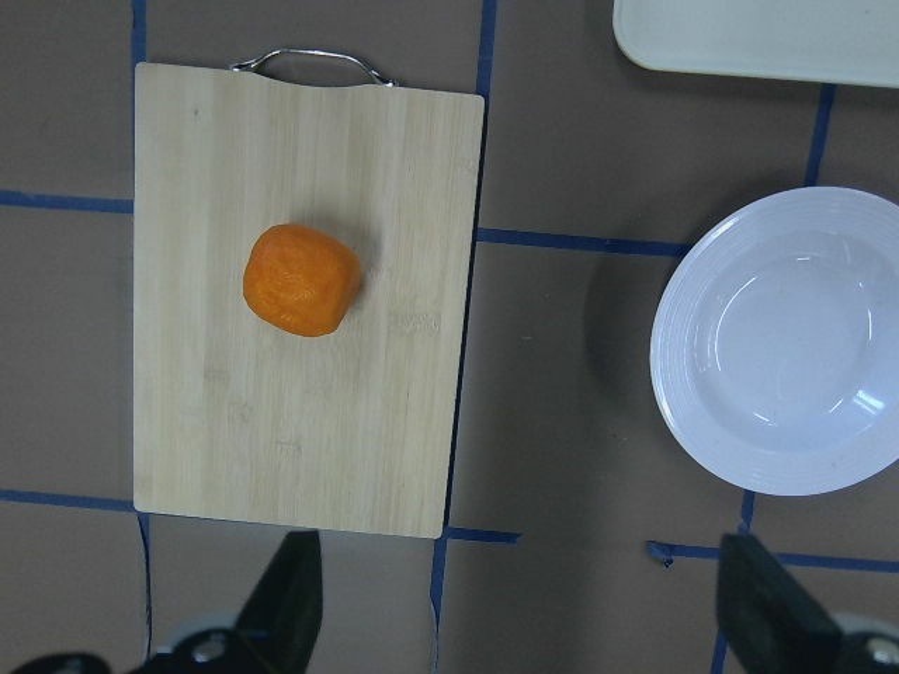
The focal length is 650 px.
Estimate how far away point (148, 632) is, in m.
0.549
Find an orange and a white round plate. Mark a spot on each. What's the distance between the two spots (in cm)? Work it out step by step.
Orange: at (301, 274), depth ≈ 41.1 cm
White round plate: at (776, 347), depth ≈ 48.8 cm
Difference across the image ≈ 34.1 cm
Depth difference = 48.8 − 41.1 = 7.7 cm
Straight-line distance = √(difference across the image² + depth difference²) = √(34.1² + 7.7²) = 35.0 cm
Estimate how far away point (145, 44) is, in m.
0.453
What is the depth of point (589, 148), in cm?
46.4
